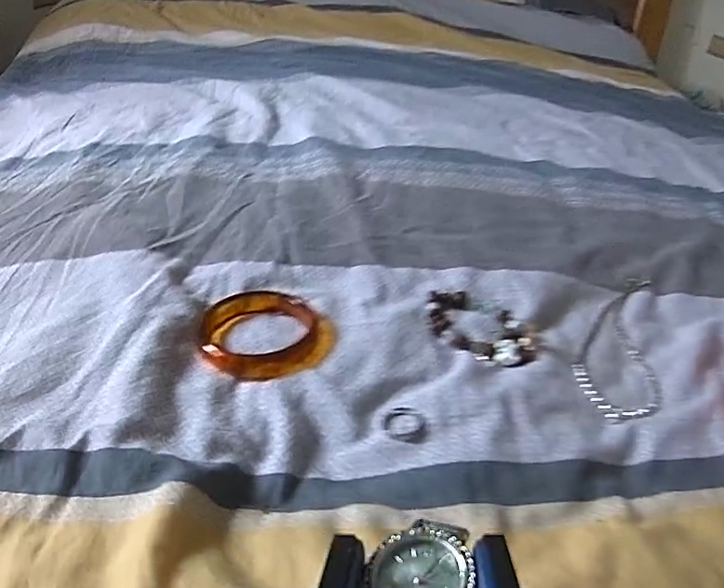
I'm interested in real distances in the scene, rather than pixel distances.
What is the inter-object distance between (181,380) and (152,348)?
0.030 m

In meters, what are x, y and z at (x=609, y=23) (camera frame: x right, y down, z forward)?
(0.705, -0.853, 1.480)

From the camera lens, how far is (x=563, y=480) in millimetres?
266

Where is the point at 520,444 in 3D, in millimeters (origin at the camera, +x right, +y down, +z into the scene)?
(83, 77, 283)

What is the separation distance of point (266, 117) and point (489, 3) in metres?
1.026

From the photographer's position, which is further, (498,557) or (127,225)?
(127,225)

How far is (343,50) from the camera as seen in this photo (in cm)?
110.8

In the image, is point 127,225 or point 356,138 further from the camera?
point 356,138

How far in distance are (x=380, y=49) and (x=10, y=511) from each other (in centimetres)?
113.8

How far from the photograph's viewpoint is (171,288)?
0.363m

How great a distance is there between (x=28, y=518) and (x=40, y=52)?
1.246m

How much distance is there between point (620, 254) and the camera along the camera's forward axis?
0.478m

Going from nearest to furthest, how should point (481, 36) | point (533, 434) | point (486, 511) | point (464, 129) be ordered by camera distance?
point (486, 511)
point (533, 434)
point (464, 129)
point (481, 36)

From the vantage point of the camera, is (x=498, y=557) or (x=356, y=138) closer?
(x=498, y=557)

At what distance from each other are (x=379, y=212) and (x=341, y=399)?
8.72 inches

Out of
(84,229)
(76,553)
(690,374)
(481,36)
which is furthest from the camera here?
(481,36)

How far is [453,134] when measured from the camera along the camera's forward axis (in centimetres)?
69.5

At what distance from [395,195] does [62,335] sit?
0.311 metres

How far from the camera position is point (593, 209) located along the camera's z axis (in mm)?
551

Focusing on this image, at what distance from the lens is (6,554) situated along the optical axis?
0.674 ft

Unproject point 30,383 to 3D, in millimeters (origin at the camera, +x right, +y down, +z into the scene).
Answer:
(-193, 43, 288)

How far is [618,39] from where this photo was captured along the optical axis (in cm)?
144.9

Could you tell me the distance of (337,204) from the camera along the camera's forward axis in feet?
1.609
